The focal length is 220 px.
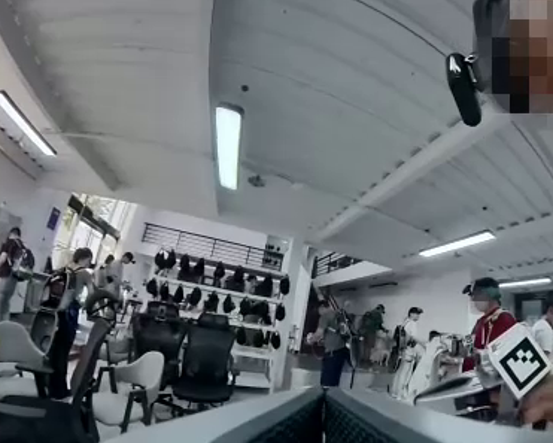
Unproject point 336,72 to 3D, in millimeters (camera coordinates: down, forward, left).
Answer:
(-1106, 1544, -382)

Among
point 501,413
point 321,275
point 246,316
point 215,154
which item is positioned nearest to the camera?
point 501,413

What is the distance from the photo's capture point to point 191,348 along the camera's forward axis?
6.741 feet

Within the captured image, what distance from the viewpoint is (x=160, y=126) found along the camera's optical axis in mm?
2378

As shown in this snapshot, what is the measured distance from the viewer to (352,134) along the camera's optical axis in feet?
6.681

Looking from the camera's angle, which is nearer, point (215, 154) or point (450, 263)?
point (215, 154)

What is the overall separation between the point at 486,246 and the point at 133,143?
547.3 cm

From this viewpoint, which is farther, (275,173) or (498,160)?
(275,173)

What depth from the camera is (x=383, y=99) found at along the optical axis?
1605mm

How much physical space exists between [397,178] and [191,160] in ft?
7.848

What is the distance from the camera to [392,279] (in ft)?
16.755

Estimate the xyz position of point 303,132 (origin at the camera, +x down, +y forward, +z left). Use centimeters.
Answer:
(-85.8, 216.6, -23.4)

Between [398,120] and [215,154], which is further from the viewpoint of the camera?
[215,154]

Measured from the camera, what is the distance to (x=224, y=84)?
1845 mm

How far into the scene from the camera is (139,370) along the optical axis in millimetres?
1339

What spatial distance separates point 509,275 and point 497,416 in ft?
18.725

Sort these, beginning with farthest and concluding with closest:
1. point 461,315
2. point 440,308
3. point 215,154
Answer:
point 440,308 > point 461,315 > point 215,154

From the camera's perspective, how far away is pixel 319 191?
118.56 inches

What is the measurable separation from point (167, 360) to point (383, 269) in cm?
444.6

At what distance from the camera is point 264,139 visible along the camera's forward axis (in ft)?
7.780

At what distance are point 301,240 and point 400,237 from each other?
1.770m

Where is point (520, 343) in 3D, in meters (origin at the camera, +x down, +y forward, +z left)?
(0.131, 0.146, -0.295)

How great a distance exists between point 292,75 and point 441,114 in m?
1.183
